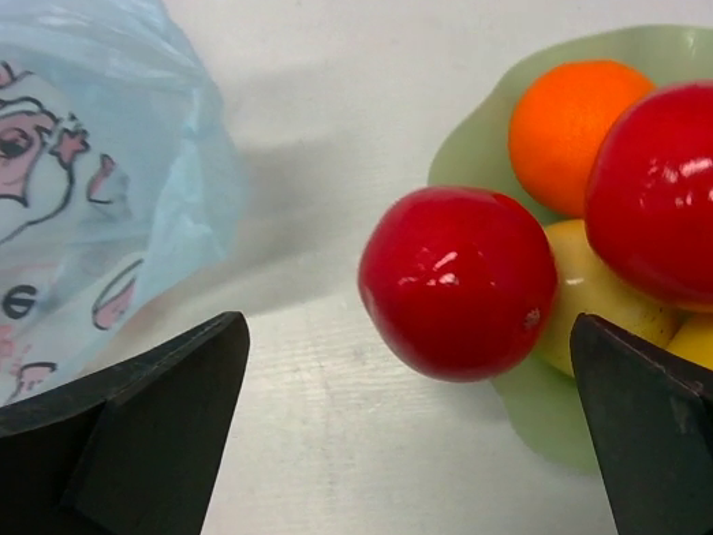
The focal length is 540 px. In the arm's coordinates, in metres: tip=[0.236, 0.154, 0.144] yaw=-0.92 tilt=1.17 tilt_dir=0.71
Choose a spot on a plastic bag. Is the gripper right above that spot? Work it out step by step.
Plastic bag: at (109, 194)
Spot straight below the gripper: (427, 345)
Offset right in the image ≈ -0.228 m
Offset up in the image ≈ 0.121 m
Image right, in the arm's axes = (cos(yaw), sin(yaw)) = (cos(-0.92), sin(-0.92)) = (0.606, -0.796)
Image up, in the arm's axes = (-sin(yaw), cos(yaw)) = (0.796, 0.606)
Move = offset right × image right + offset up × image up = -0.228 × (0.606, -0.796) + 0.121 × (0.796, 0.606) = (-0.042, 0.255) m
Target = tip + move = (0.236, 0.154) + (-0.042, 0.255) = (0.194, 0.409) m
Distance to move = √((-0.042)² + 0.255²) = 0.258 m
Lined up (within 0.02 m)? 0.258 ≥ 0.02, so no
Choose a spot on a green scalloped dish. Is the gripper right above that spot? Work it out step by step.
Green scalloped dish: at (675, 53)
Spot straight below the gripper: (427, 345)
Offset right in the image ≈ 0.121 m
Offset up in the image ≈ 0.151 m
Image right, in the arm's axes = (cos(yaw), sin(yaw)) = (cos(-0.92), sin(-0.92)) = (0.606, -0.796)
Image up, in the arm's axes = (-sin(yaw), cos(yaw)) = (0.796, 0.606)
Move = offset right × image right + offset up × image up = 0.121 × (0.606, -0.796) + 0.151 × (0.796, 0.606) = (0.194, -0.005) m
Target = tip + move = (0.236, 0.154) + (0.194, -0.005) = (0.430, 0.149) m
Distance to move = √(0.194² + (-0.005)²) = 0.194 m
Lined up (within 0.02 m)? 0.194 ≥ 0.02, so no
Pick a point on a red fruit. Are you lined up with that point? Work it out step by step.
Red fruit: at (456, 272)
Spot straight below the gripper: (427, 345)
Offset right in the image ≈ 0.013 m
Offset up in the image ≈ 0.022 m
Image right, in the arm's axes = (cos(yaw), sin(yaw)) = (cos(-0.92), sin(-0.92)) = (0.606, -0.796)
Image up, in the arm's axes = (-sin(yaw), cos(yaw)) = (0.796, 0.606)
Move = offset right × image right + offset up × image up = 0.013 × (0.606, -0.796) + 0.022 × (0.796, 0.606) = (0.025, 0.003) m
Target = tip + move = (0.236, 0.154) + (0.025, 0.003) = (0.261, 0.157) m
Distance to move = √(0.025² + 0.003²) = 0.025 m
Lined up (within 0.02 m)? 0.025 ≥ 0.02, so no
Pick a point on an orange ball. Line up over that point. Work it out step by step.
Orange ball: at (563, 119)
Spot straight below the gripper: (427, 345)
Offset right in the image ≈ 0.057 m
Offset up in the image ≈ 0.098 m
Image right, in the arm's axes = (cos(yaw), sin(yaw)) = (cos(-0.92), sin(-0.92)) = (0.606, -0.796)
Image up, in the arm's axes = (-sin(yaw), cos(yaw)) = (0.796, 0.606)
Move = offset right × image right + offset up × image up = 0.057 × (0.606, -0.796) + 0.098 × (0.796, 0.606) = (0.113, 0.014) m
Target = tip + move = (0.236, 0.154) + (0.113, 0.014) = (0.349, 0.168) m
Distance to move = √(0.113² + 0.014²) = 0.114 m
Lined up to begin with (within 0.02 m)? 0.114 ≥ 0.02, so no
